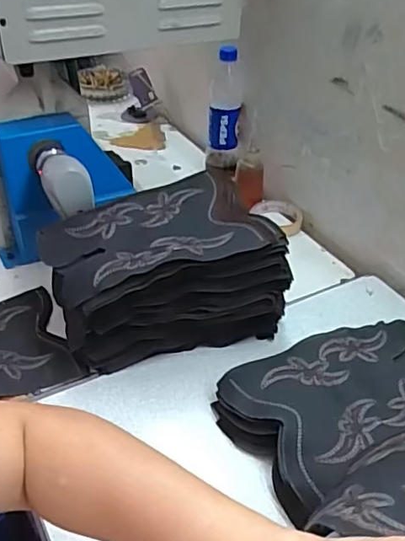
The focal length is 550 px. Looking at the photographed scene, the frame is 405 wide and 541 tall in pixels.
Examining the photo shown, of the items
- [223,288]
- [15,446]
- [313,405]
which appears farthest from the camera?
[223,288]

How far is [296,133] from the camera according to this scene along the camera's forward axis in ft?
2.942

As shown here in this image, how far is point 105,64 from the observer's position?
1378mm

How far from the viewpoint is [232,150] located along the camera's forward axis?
1019 mm

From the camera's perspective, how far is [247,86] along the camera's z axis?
972 mm

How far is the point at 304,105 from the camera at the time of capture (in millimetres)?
879

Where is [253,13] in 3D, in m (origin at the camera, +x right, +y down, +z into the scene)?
(0.078, -0.392, 0.857)

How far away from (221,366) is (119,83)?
89.5 centimetres

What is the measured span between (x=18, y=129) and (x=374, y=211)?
0.513 m

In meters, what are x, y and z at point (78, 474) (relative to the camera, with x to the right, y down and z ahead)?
(-0.075, 0.124, 0.324)

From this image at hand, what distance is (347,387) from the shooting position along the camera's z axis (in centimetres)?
57.4

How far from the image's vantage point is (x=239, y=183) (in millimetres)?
955

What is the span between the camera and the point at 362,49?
2.329ft

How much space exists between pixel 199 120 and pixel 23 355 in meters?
0.921

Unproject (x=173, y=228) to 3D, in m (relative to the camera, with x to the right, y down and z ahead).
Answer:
(-0.034, -0.049, 0.657)

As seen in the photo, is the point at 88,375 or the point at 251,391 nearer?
the point at 251,391

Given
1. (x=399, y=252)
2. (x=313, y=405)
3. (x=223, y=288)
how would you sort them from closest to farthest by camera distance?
(x=313, y=405) < (x=223, y=288) < (x=399, y=252)

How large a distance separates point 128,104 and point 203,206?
0.745 metres

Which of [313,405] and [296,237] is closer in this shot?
[313,405]

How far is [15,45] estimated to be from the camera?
2.159ft

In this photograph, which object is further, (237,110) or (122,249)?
(237,110)

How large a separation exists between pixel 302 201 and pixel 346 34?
0.269 meters

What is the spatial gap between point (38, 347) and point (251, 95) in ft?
1.899
